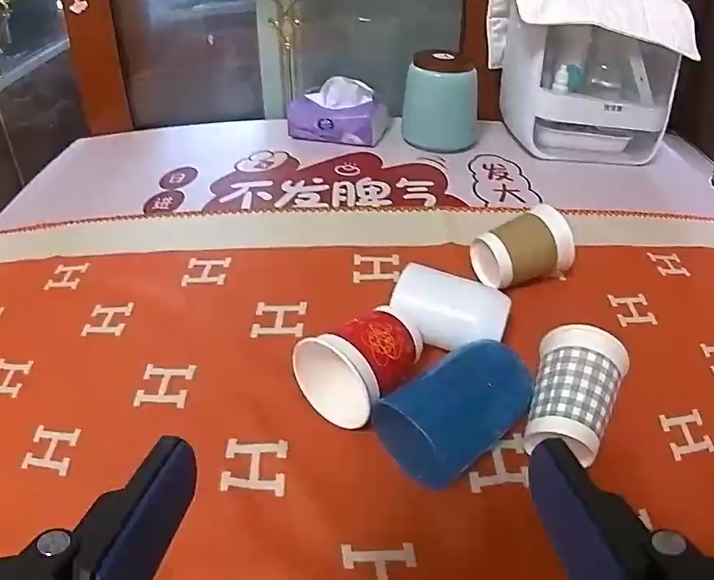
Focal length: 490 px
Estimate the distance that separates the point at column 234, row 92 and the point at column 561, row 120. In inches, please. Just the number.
22.7

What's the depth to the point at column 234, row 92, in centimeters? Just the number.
84.6

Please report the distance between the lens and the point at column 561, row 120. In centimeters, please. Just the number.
65.1

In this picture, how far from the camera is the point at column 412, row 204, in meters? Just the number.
0.604

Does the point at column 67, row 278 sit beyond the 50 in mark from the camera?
No

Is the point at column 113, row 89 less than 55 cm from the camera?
No

